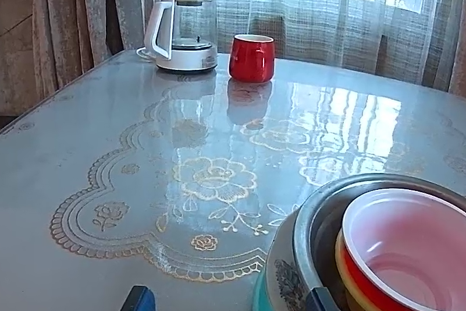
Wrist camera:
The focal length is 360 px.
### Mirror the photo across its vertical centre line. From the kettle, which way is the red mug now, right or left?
left

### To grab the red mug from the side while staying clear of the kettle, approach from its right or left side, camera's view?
right

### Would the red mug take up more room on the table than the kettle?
no

